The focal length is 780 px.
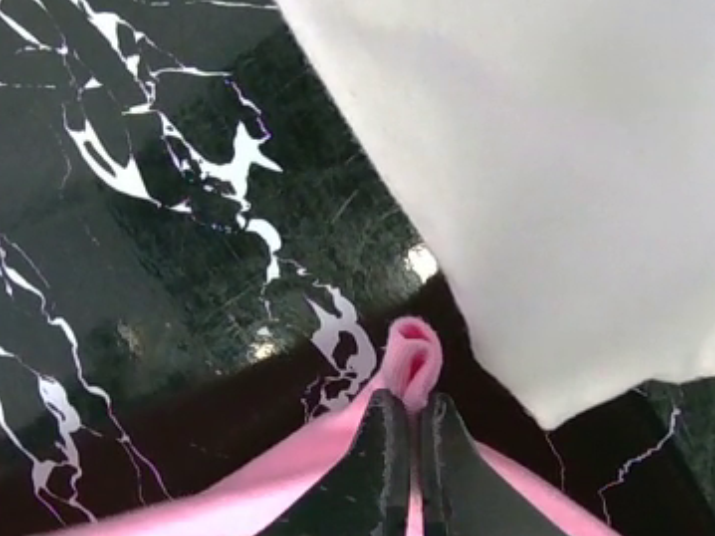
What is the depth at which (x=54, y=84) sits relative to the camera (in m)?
0.204

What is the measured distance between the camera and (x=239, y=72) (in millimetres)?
184

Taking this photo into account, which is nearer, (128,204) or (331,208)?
(331,208)

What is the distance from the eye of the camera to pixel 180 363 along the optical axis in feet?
0.745

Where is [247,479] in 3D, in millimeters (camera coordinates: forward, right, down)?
(221, -31, 60)

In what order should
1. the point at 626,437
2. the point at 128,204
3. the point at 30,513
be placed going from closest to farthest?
the point at 626,437
the point at 128,204
the point at 30,513

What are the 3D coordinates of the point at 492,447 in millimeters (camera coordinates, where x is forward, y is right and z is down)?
(198, 35, 47)

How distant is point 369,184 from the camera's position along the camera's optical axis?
0.183m

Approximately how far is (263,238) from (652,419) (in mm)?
105

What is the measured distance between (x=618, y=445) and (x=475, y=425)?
1.43 inches

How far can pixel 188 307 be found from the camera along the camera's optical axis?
218 millimetres

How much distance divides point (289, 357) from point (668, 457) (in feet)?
0.329

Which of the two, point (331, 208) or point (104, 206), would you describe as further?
point (104, 206)

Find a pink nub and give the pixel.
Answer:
(413, 355)

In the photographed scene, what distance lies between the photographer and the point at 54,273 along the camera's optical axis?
0.757 feet

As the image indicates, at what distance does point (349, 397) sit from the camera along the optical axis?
0.689 feet

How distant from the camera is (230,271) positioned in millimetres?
208

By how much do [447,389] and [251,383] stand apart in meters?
0.057
